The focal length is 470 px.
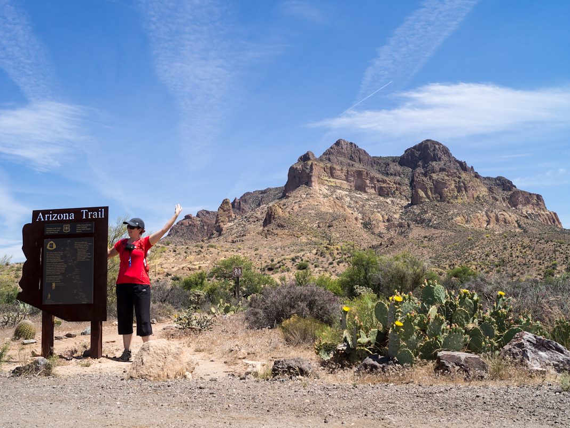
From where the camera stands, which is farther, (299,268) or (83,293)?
(299,268)

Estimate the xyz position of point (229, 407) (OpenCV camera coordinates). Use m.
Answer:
(-0.59, 2.03, 4.99)

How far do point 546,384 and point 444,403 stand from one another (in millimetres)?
1622

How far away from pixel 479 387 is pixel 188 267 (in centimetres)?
4119

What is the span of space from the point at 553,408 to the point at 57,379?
6.04 meters

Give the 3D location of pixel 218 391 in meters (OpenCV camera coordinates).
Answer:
(-0.80, 2.12, 5.66)

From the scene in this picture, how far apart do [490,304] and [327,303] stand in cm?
372

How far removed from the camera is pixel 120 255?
7.82 meters

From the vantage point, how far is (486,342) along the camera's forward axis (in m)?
6.82

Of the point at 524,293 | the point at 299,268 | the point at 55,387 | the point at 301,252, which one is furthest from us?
the point at 301,252

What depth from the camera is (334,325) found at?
394 inches

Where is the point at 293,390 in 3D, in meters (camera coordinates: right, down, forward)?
(0.10, 2.10, 5.65)

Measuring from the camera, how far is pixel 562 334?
7.23 metres

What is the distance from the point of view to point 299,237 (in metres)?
66.1

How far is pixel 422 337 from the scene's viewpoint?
6.88 metres

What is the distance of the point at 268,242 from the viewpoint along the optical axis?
212ft

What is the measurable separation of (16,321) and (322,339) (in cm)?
1111

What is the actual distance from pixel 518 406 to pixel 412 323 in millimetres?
1967

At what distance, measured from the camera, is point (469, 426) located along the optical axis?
4.26 m

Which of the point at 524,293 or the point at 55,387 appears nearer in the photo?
the point at 55,387

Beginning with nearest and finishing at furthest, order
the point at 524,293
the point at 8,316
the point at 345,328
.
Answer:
the point at 345,328 < the point at 524,293 < the point at 8,316

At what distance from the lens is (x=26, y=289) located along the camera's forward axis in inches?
325

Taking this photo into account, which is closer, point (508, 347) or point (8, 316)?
point (508, 347)
